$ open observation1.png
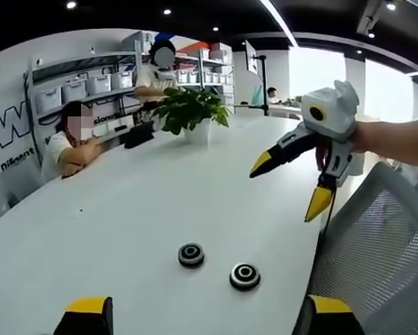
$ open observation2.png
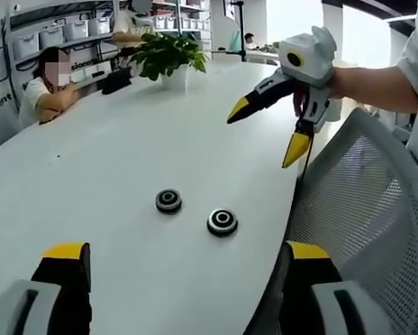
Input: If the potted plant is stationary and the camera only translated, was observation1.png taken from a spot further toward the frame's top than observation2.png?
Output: yes
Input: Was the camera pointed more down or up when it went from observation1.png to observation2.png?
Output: down
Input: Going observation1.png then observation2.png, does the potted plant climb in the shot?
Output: yes
